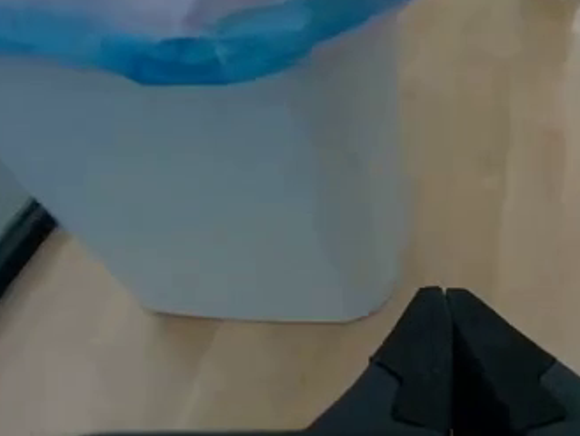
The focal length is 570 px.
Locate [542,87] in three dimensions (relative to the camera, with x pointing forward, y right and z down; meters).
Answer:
(0.463, 0.217, -0.114)

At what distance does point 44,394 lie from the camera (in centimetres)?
38.7

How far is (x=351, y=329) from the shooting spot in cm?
35.7

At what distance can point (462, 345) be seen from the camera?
0.079m

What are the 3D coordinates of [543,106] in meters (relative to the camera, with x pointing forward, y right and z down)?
(0.448, 0.211, -0.093)

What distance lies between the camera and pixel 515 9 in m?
0.550

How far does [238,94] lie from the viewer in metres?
0.222

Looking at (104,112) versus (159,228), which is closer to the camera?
(104,112)

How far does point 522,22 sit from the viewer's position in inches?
21.02

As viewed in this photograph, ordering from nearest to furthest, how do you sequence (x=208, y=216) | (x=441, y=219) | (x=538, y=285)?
(x=208, y=216)
(x=538, y=285)
(x=441, y=219)

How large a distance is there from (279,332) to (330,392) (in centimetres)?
5.5

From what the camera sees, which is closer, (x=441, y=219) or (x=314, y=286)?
(x=314, y=286)

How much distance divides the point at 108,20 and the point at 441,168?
11.75 inches

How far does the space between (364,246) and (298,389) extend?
0.315ft

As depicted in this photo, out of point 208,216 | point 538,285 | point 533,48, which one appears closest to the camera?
point 208,216

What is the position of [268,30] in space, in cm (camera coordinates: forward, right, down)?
(17.5, -0.6, -5.6)

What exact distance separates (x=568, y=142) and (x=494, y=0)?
23.2 cm

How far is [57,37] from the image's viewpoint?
192 millimetres

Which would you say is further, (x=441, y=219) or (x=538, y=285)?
(x=441, y=219)

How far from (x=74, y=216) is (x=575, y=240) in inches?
11.90

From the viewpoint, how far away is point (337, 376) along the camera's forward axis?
33.8cm

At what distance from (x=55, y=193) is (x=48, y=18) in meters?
0.136

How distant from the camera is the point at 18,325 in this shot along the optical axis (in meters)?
0.430
